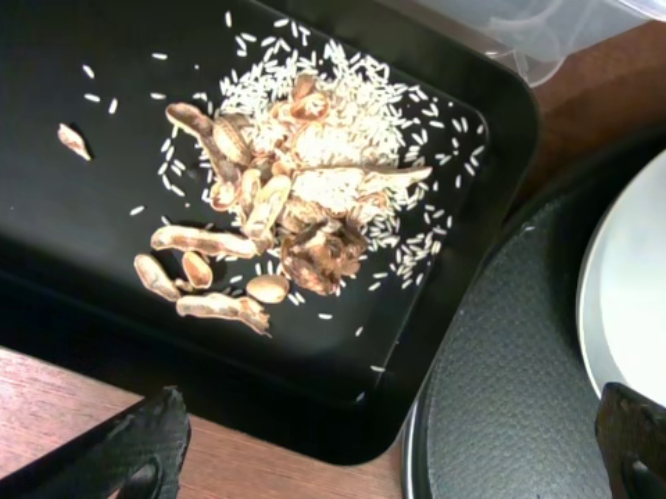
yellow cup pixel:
Not in this picture
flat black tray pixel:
(35,83)
